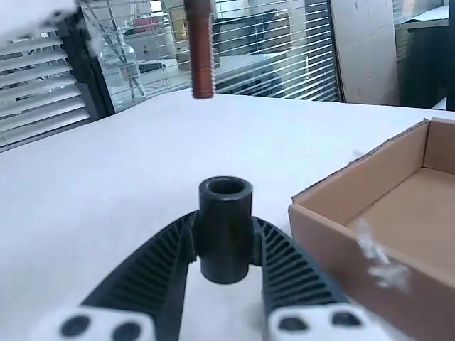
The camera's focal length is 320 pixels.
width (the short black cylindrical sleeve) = 2 cm
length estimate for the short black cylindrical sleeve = 4 cm
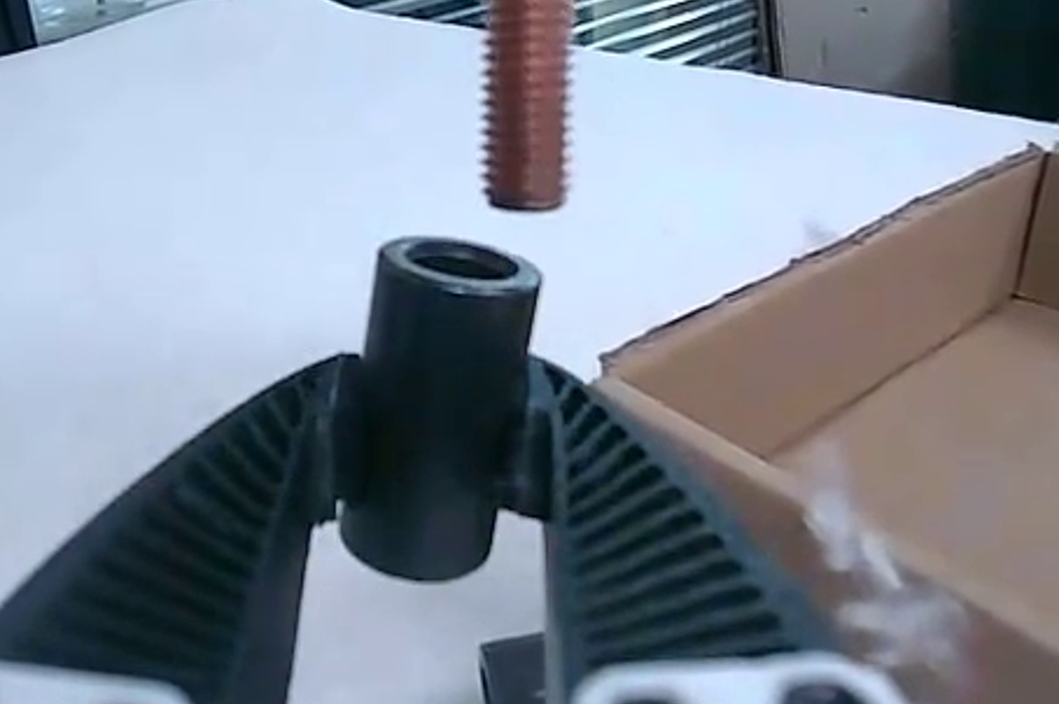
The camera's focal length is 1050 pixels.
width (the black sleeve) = 2 cm
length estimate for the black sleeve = 4 cm
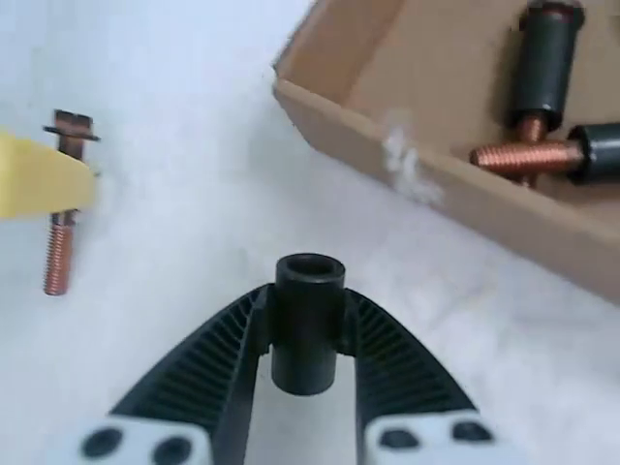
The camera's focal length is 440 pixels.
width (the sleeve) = 2 cm
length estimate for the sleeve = 4 cm
